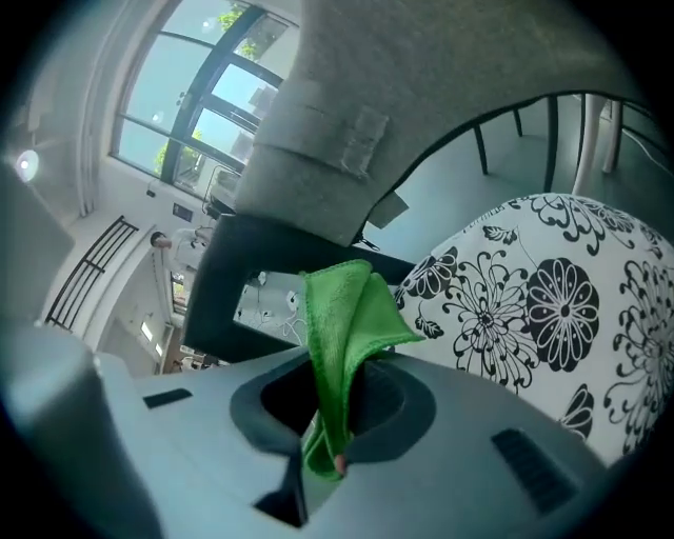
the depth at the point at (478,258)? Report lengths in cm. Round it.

12

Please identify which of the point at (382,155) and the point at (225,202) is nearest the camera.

point at (382,155)

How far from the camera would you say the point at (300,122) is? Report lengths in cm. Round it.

8

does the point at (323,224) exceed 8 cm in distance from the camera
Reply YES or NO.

YES

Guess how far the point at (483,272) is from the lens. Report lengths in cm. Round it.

11

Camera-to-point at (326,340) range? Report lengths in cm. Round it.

8

